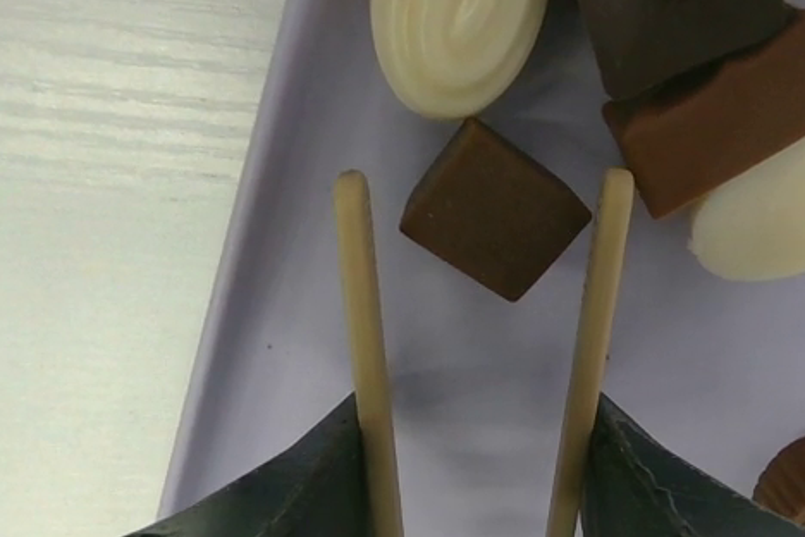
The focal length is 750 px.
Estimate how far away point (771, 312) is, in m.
0.151
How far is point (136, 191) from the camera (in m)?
0.127
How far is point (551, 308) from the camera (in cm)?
14.6
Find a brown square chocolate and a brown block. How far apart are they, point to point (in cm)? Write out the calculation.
Brown square chocolate: pixel (496, 209), depth ≈ 11.8 cm
Brown block: pixel (737, 111), depth ≈ 10.9 cm
Difference in the image plane ≈ 3.7 cm
Depth difference = 11.8 − 10.9 = 0.9 cm
Distance = √(difference in the image plane² + depth difference²) = √(3.7² + 0.9²) = 3.8 cm
